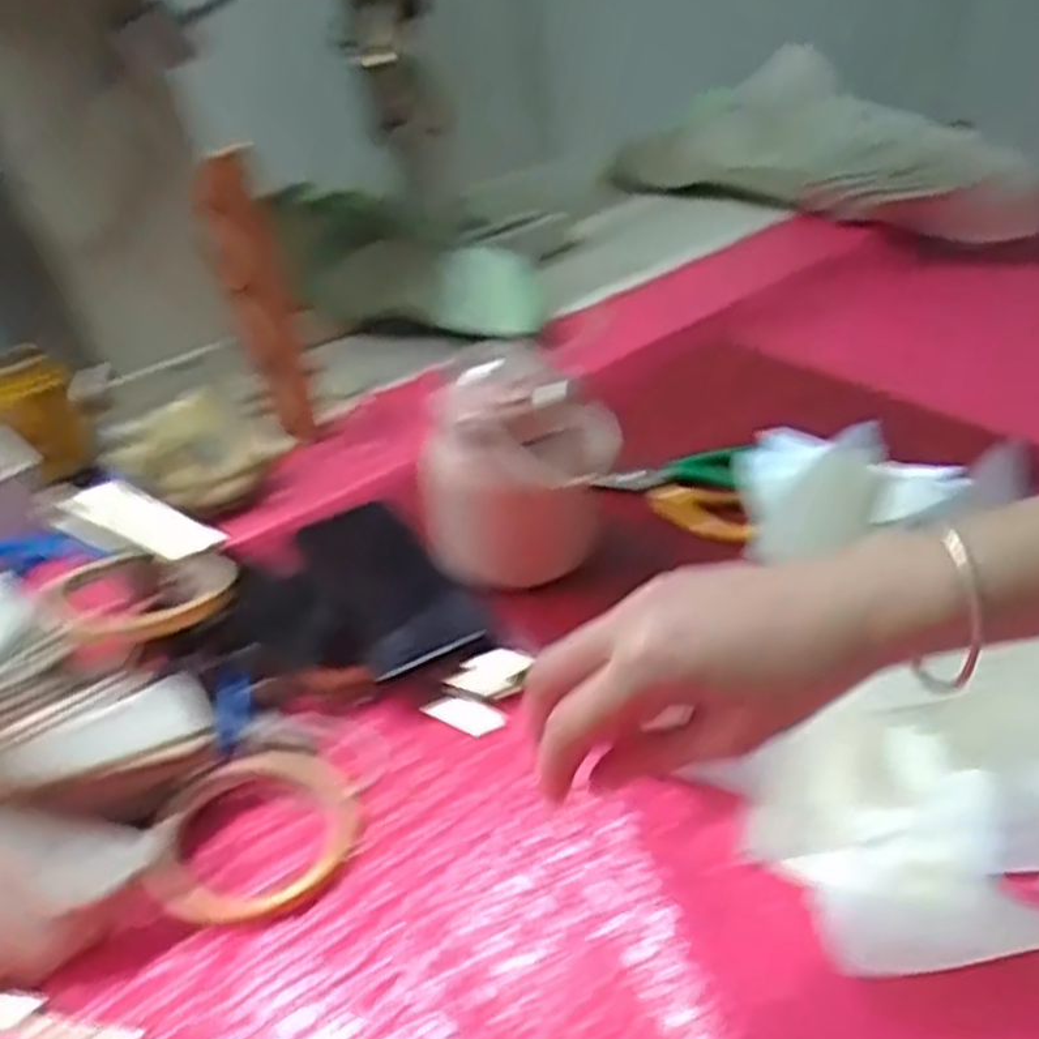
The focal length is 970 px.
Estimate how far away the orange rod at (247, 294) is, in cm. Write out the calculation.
Edges: (212, 152), (310, 441)
True span ≈ 20.4 cm
Span in the image = sqrt((310 - 212)^2 + (441 - 152)^2) = 305 px
Depth = focal length * true span / span in the image = 970 * 20.4 / 305 = 64.9 cm
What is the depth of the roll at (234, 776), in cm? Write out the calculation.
Edges: (161, 827), (361, 826)
True span ≈ 9.8 cm
Span in the image = sqrt((361 - 161)^2 + (827 - 826)^2) = 200 px
Depth = focal length * true span / span in the image = 970 * 9.8 / 200 = 47.5 cm
